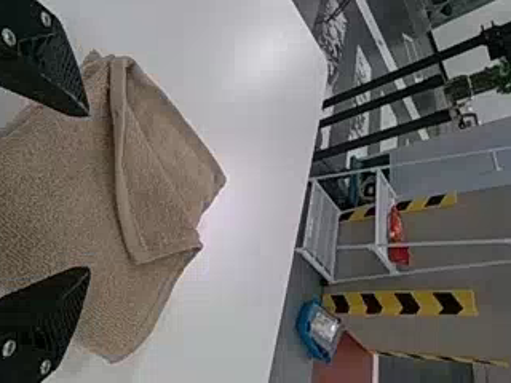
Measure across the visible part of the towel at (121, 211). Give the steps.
Actual size: about 18.2 cm
Edge pixels: (4, 129), (189, 259)
Size in pixels = sqrt((189 - 4)^2 + (259 - 129)^2) = 226 px
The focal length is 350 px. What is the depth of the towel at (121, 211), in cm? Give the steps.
Distance from the camera = focal length * actual size / size in pixels = 350 * 18.2 / 226 = 28.2 cm
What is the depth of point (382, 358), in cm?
276.9
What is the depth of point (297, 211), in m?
0.546
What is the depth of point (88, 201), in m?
0.271
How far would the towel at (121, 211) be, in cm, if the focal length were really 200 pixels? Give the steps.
Distance from the camera = focal length * actual size / size in pixels = 200 * 18.2 / 226 = 16.1 cm
